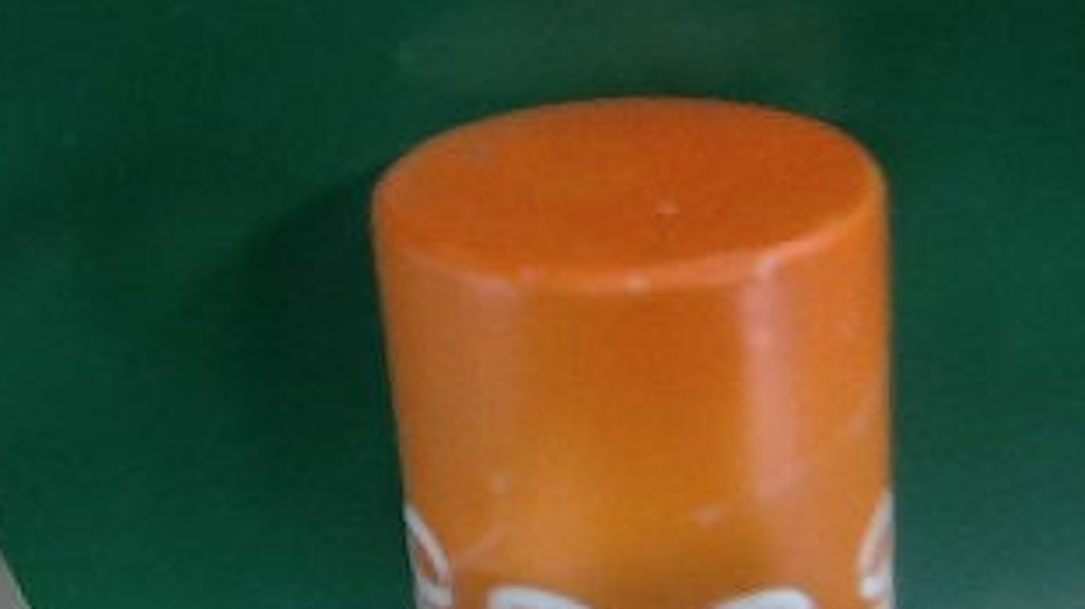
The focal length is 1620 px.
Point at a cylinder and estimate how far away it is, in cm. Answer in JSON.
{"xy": [645, 474], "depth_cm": 13.2}
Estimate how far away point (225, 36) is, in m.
0.166
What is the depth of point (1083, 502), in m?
0.175
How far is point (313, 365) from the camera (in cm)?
17.7
